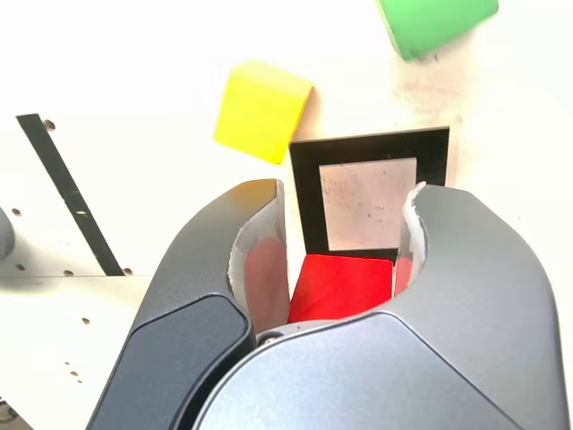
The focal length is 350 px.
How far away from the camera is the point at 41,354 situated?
41.4 centimetres

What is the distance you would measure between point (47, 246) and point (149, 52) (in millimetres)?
211

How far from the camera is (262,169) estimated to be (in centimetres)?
23.9

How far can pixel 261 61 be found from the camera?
0.20 metres

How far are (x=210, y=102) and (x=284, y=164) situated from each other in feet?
0.20

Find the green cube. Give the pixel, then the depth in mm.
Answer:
(434,24), 145 mm

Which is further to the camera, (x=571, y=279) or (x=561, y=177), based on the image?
(x=571, y=279)

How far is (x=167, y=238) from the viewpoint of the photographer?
28.6cm

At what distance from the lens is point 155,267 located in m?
0.30

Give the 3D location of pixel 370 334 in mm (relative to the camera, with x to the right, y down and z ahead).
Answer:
(15, 20, 59)

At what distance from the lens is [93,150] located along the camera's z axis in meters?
0.25

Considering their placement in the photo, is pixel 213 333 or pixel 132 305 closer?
pixel 213 333

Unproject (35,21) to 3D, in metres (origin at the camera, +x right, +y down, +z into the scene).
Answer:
(-0.149, -0.117, 0.208)

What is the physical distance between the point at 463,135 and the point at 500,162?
0.03 metres

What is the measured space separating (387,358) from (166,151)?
0.22 meters

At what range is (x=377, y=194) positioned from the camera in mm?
236

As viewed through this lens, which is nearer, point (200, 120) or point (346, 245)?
point (200, 120)

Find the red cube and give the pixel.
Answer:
[342,287]

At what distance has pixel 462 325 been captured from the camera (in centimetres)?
5.9
